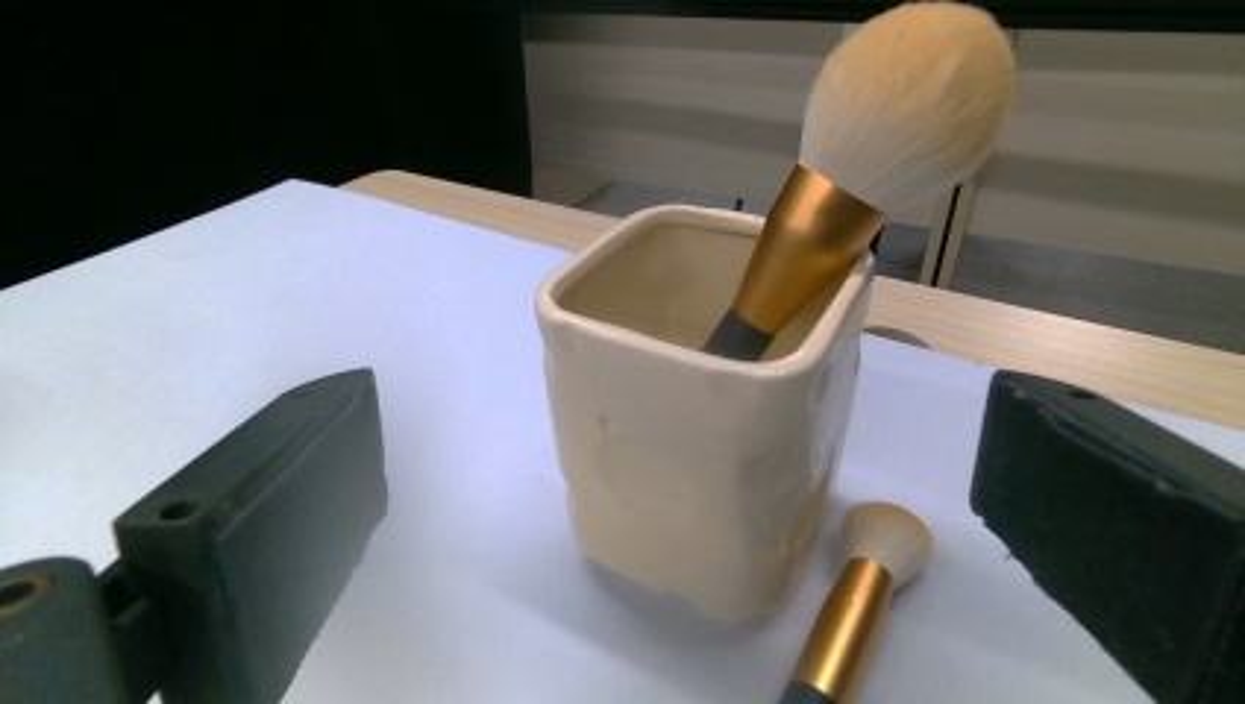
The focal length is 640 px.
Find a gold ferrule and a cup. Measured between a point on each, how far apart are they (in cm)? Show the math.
Gold ferrule: at (823, 224), depth ≈ 17.4 cm
Cup: at (697, 435), depth ≈ 16.0 cm
Offset in the image plane ≈ 6.7 cm
Depth offset = 17.4 − 16.0 = 1.4 cm
Total distance = √(offset in the image plane² + depth offset²) = √(6.7² + 1.4²) = 6.8 cm
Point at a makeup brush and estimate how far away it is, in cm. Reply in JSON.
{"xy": [908, 95], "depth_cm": 15.1}
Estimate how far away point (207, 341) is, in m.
0.376
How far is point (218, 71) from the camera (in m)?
1.184
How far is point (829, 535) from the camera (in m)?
0.237
